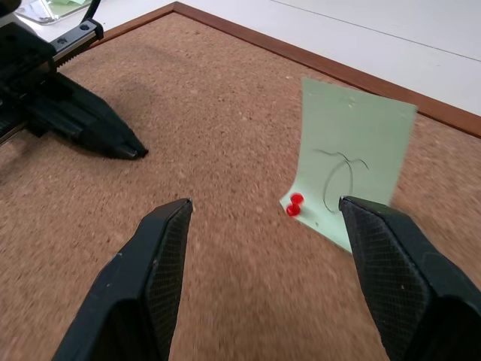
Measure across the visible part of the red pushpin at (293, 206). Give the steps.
Real span ≈ 1.3 cm
Edge pixels: (291, 216), (298, 193)
Apparent span = √((298 − 291)² + (216 − 193)²) = 24 px
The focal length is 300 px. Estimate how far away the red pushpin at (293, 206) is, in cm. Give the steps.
Depth = focal length × real span / apparent span = 300 × 1.3 / 24 = 16.2 cm
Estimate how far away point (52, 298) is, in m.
0.138
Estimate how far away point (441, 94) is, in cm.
22.8
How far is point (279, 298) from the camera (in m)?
0.129
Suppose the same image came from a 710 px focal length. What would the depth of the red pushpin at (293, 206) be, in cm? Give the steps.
Depth = focal length × real span / apparent span = 710 × 1.3 / 24 = 38.5 cm
